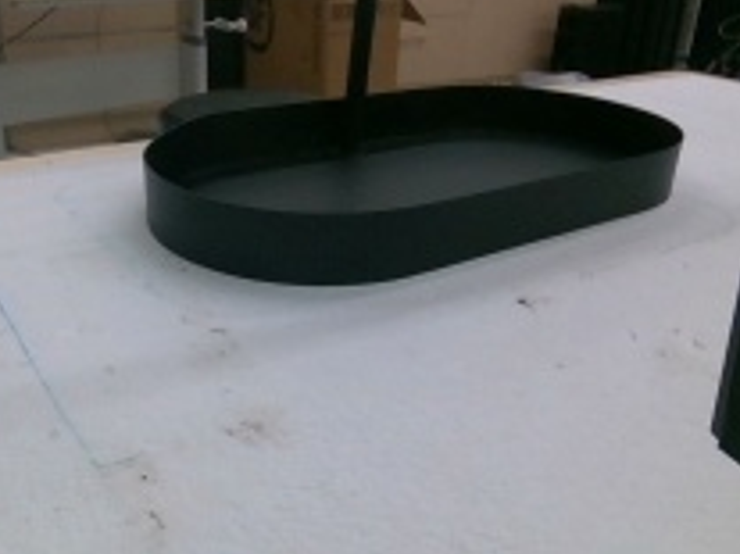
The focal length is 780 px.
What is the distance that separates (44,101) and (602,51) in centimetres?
219.7

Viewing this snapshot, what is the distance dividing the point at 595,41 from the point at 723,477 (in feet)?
10.461

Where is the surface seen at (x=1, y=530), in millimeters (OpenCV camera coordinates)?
(-86, 59, 174)

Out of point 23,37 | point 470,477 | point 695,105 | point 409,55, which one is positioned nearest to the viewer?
point 470,477

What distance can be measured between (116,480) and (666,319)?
20.3 cm

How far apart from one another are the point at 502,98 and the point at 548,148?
47 mm

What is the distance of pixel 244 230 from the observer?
0.290 meters

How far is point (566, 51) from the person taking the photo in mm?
3286

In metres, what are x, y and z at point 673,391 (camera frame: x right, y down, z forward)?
(0.092, 0.035, 0.255)

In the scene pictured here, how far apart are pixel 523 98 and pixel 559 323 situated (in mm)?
255

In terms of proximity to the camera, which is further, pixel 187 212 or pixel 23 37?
pixel 23 37

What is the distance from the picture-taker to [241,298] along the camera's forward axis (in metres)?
0.286

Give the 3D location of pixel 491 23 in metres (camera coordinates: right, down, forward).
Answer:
(0.480, -1.026, 3.171)

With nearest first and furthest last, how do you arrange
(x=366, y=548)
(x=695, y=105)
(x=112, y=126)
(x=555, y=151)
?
(x=366, y=548)
(x=555, y=151)
(x=695, y=105)
(x=112, y=126)

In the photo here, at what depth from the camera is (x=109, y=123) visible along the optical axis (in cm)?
199.8

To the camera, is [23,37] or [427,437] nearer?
[427,437]

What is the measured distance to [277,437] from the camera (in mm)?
215

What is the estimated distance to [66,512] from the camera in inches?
7.14

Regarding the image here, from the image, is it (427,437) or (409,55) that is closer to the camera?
(427,437)

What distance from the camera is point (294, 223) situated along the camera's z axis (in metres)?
0.287

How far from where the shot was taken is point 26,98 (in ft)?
5.805

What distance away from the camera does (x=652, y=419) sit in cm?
23.9

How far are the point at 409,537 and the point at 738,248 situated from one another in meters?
0.247
